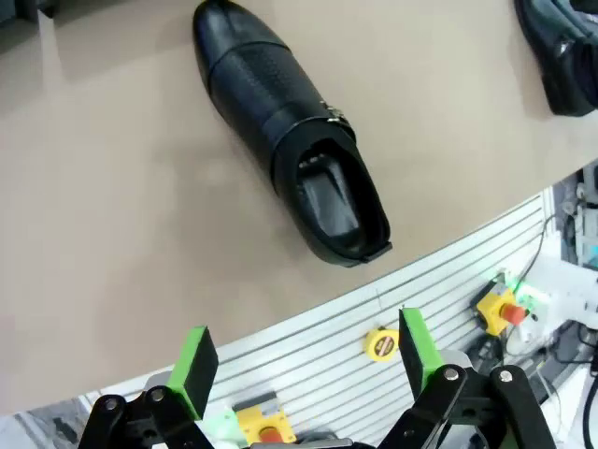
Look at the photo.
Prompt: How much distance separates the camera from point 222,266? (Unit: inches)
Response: 12.6 in

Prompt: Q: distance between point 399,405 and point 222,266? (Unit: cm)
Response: 51.2 cm

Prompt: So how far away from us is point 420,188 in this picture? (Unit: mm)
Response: 377 mm

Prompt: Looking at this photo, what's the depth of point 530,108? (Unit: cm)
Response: 42.9 cm

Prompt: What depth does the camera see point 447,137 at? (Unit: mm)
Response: 381 mm

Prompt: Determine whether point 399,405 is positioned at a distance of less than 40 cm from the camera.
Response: no

